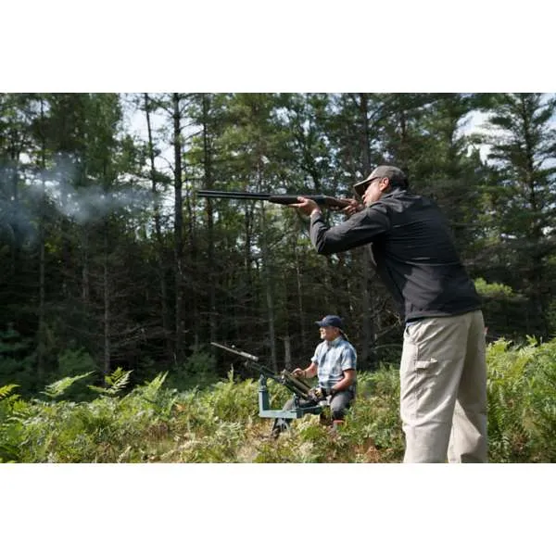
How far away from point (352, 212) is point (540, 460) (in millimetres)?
1509

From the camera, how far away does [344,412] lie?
10.8 ft

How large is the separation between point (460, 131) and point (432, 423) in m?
7.38

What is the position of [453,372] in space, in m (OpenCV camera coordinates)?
(0.62, 0.33, 1.89)

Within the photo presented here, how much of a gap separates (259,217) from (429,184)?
106 inches

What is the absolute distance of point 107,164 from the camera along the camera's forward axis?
25.2 ft

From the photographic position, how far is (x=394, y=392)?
3574 mm

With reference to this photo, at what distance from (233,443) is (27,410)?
128cm

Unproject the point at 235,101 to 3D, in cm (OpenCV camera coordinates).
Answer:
(-58, -243, 740)

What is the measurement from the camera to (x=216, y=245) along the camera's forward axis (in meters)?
6.82

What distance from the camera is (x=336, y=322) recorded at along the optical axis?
3.53m

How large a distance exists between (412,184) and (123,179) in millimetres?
4261

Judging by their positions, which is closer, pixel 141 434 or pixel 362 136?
pixel 141 434

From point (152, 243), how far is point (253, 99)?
2432 mm

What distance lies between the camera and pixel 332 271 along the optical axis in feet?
24.6

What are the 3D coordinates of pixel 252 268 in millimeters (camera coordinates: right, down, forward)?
(-327, -125, 6910)

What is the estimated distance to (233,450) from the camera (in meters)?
2.97

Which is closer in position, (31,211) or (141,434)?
(141,434)

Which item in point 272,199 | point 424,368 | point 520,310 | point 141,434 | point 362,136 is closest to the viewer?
point 424,368

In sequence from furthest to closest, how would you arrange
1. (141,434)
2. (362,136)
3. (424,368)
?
1. (362,136)
2. (141,434)
3. (424,368)

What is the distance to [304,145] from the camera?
8180mm

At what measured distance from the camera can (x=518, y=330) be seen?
7.03 meters

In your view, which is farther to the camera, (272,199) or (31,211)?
(31,211)
